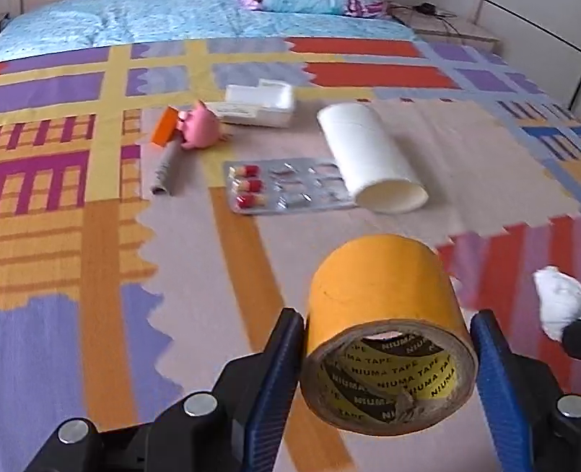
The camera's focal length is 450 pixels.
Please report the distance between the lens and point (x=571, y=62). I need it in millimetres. 1638 millimetres
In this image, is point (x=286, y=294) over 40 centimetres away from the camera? Nope
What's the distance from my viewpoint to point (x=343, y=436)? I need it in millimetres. 189 millimetres
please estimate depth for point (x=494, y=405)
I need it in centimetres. 8.6 centimetres
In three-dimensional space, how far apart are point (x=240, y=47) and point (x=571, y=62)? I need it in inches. 73.7 inches
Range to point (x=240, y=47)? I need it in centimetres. 47.7 centimetres
